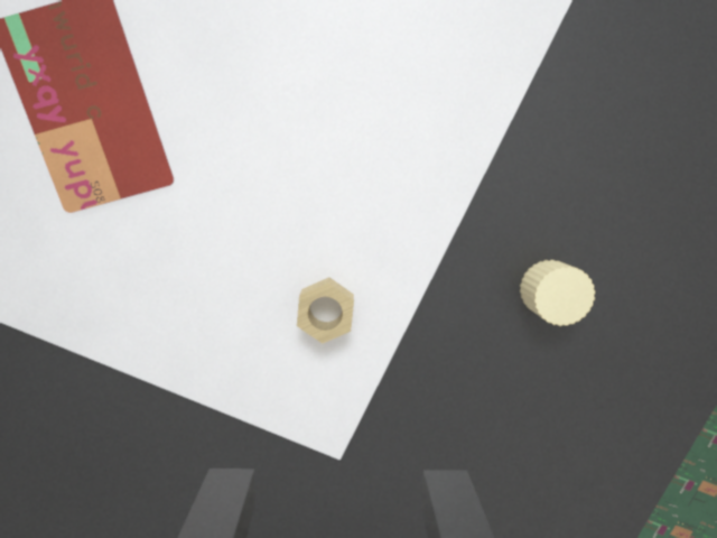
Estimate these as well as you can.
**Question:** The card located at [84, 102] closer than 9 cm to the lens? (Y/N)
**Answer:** N

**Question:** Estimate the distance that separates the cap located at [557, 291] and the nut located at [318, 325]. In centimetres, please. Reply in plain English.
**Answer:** approx 11.2 cm

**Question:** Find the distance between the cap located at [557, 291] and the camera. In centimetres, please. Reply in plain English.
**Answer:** Roughly 20.9 cm from the viewpoint.

